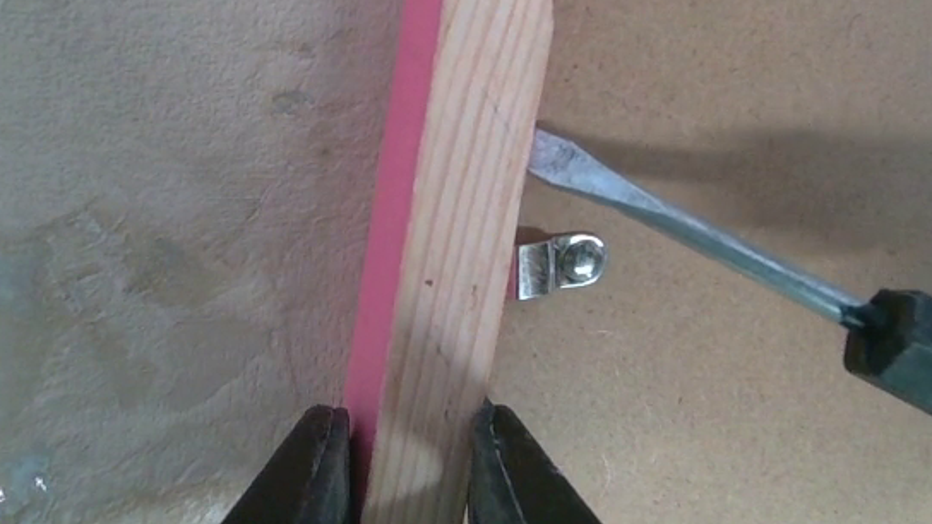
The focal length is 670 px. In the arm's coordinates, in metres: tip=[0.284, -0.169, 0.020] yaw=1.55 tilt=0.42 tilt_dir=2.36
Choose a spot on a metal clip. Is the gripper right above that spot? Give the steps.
Metal clip: at (564, 261)
Going straight down, the gripper lands at: (410, 444)
Offset right in the image ~ 0.022 m
Offset up in the image ~ 0.025 m
Image right, in the arm's axes = (cos(yaw), sin(yaw)) = (cos(1.55), sin(1.55)) = (0.021, 1.000)
Image up, in the arm's axes = (-sin(yaw), cos(yaw)) = (-1.000, 0.021)
Move = offset right * image right + offset up * image up = 0.022 * (0.021, 1.000) + 0.025 * (-1.000, 0.021) = (-0.025, 0.023) m
Target = tip + move = (0.284, -0.169) + (-0.025, 0.023) = (0.259, -0.146) m
Distance to move = sqrt((-0.025)**2 + 0.023**2) = 0.034 m
Lined up (within 0.02 m)? 0.034 >= 0.02, so no
